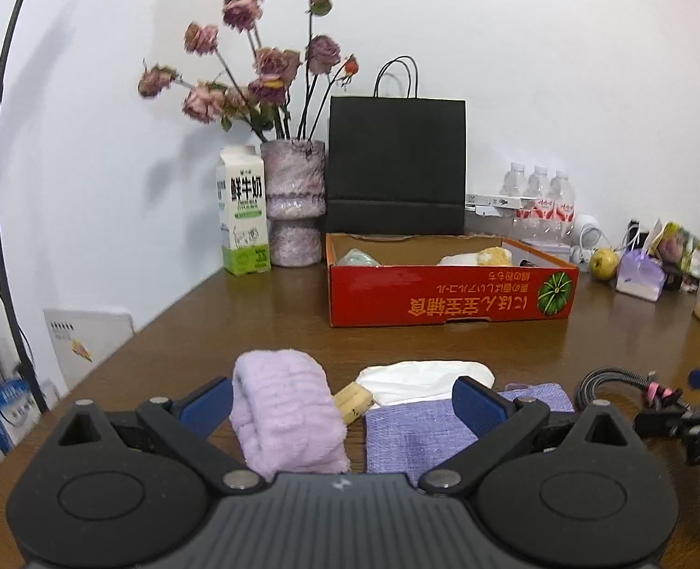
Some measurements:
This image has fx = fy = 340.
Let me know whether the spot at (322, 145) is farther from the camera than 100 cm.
No.
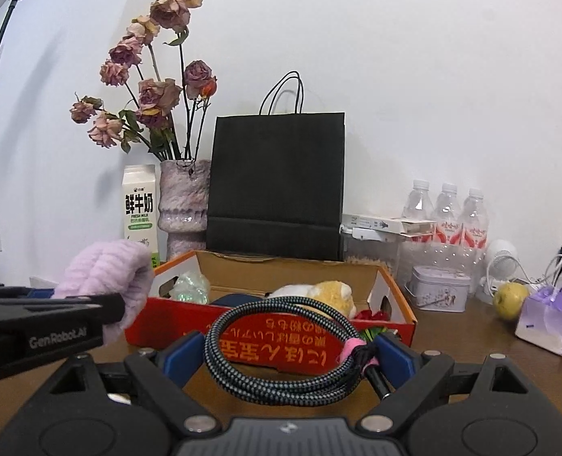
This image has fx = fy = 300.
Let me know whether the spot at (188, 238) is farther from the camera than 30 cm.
Yes.
